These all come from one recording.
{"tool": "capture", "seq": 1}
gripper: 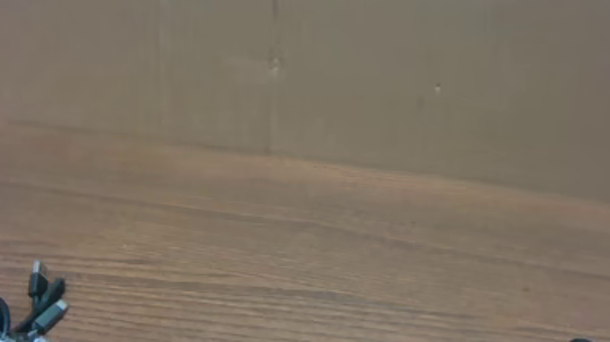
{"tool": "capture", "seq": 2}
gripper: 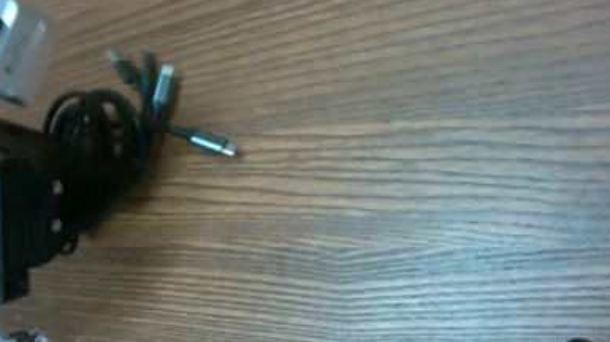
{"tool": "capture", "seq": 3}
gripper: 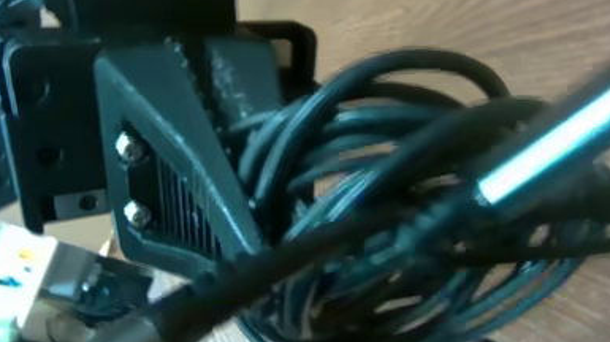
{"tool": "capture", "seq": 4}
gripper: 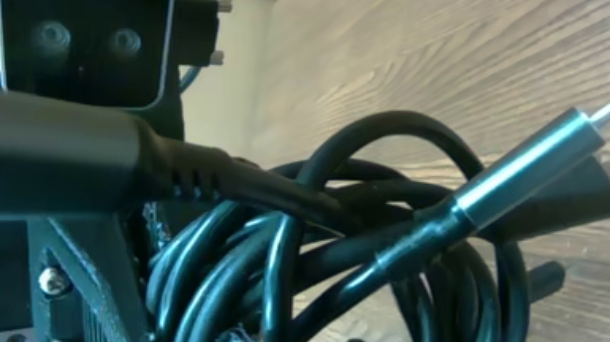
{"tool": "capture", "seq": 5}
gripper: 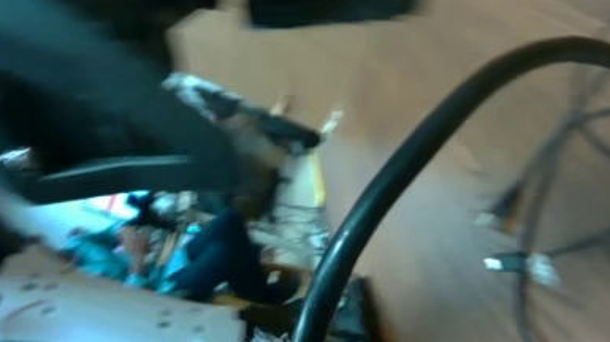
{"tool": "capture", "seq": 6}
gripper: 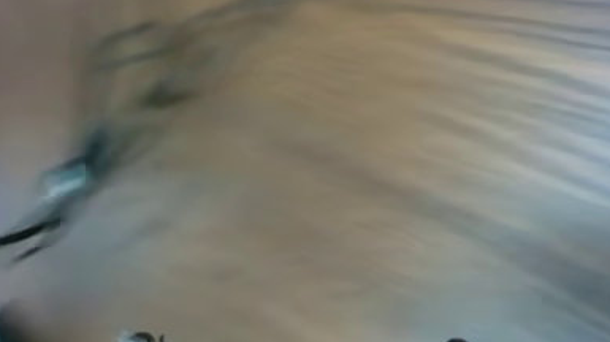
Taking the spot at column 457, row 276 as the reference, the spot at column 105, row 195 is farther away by 19.0 centimeters.
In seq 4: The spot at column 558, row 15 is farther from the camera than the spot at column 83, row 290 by 25.4 centimeters.
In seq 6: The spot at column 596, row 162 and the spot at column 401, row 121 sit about 8.2 centimeters from each other.
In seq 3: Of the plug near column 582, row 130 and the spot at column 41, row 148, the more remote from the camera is the spot at column 41, row 148.
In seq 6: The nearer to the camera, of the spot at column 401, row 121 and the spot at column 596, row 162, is the spot at column 596, row 162.
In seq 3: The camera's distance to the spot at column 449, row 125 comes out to 9.3 centimeters.
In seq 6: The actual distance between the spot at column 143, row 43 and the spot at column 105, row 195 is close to 12.5 centimeters.
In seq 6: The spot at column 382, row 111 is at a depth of 24.2 centimeters.
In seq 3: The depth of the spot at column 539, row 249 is 9.7 centimeters.
